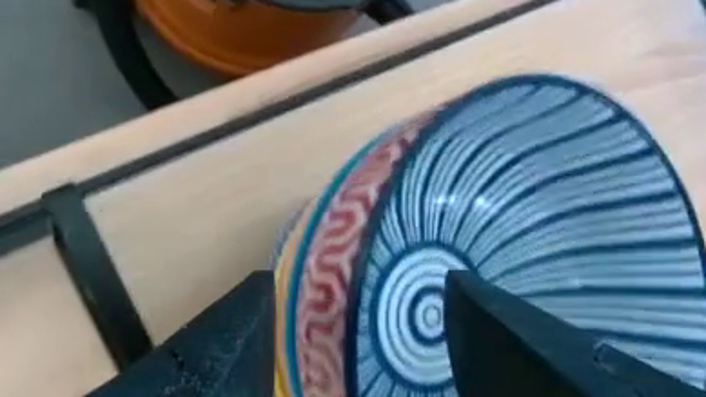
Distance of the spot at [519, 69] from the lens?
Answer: 35.0cm
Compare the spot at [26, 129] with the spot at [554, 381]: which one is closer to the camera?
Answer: the spot at [554, 381]
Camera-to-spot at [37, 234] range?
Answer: 34.4cm
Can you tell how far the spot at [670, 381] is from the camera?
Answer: 6.8cm
